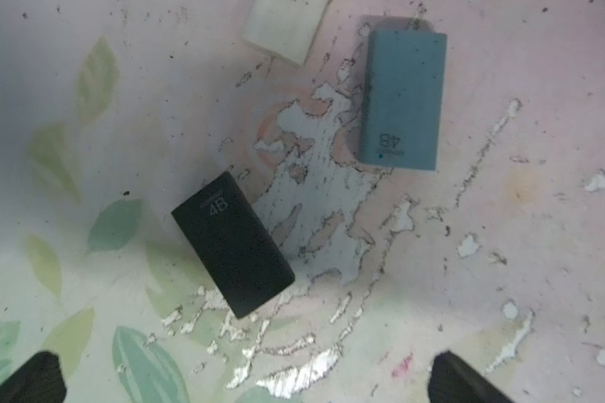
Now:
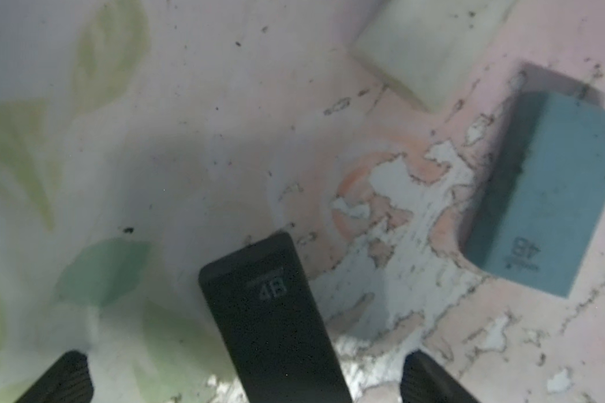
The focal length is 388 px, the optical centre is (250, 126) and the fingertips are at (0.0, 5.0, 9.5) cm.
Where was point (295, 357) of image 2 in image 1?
[246, 252]
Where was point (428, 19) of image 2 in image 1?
[277, 7]
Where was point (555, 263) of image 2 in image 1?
[415, 145]
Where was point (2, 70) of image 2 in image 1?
[36, 109]
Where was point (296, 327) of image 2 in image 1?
[241, 230]
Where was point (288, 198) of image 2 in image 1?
[224, 148]
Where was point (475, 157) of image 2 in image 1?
[348, 89]
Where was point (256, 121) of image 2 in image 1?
[193, 102]
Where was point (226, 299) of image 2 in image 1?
[189, 220]
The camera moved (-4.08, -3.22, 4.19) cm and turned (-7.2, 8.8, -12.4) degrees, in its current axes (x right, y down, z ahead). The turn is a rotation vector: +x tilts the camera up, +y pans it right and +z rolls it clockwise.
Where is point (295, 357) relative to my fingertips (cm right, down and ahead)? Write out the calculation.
Same point in image 1: (246, 252)
Lens distortion: small
Corrected for the turn = (246, 252) rotated by (7.2, -8.8, 12.4) degrees = (166, 192)
Shift in y = 192 - 357 = -165 px
Pixels from centre = 192 - 126 = 66 px
Depth = (focal length * move down - pixels from centre * move ahead) / shift = (388 * (-3.22) - 66 * 4.19) / (-165) = (-1249.36 - 276.54) / (-165) = -1525.9 / (-165) = 9.2 cm
Right of the camera: about 1.1 cm
Down from the camera: about 5.2 cm
Offset = (right, down, depth) - fingertips = (1.1, 5.2, 9.2) - (0.0, 5.0, 9.5) = (1.1, 0.2, -0.3) cm
Would the fingertips close on that exact spot? yes
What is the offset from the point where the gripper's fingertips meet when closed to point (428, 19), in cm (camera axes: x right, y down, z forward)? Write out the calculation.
Same point in image 1: (277, 7)
Lens distortion: small
Corrected for the turn = (277, 7) rotated by (7.2, -8.8, 12.4) degrees = (249, -45)
Shift in x = 249 - 428 = -179 px
Pixels from centre = 249 - 250 = -1 px
Depth = (focal length * move right - pixels from centre * move ahead) / shift = (388 * (-4.08) - (-1) * 4.19) / (-179) = (-1583.04 - (-4.19)) / (-179) = -1578.85 / (-179) = 8.8 cm
Right of the camera = (x - centre x) * depth / focal length = (428 - 250) * 8.8 / 388 = 4.0 cm
Down from the camera = (y - centre y) * depth / focal length = (19 - 126) * 8.8 / 388 = -2.4 cm
Offset = (right, down, depth) - fingertips = (4.0, -2.4, 8.8) - (0.0, 5.0, 9.5) = (4.0, -7.4, -0.7) cm
Would the fingertips close on that exact spot? no
